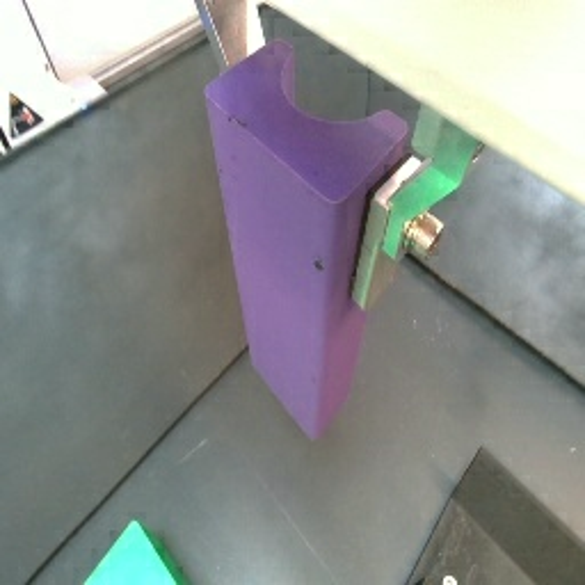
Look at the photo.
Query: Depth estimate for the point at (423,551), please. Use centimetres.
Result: ~27.5 centimetres
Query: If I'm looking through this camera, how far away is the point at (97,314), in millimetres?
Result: ~300 millimetres
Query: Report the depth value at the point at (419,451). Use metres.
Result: ~0.317 metres
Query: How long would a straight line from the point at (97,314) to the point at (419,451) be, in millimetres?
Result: ~293 millimetres
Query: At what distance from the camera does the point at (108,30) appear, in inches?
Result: ~27.3 inches
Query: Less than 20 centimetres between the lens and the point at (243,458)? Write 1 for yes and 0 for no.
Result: 0
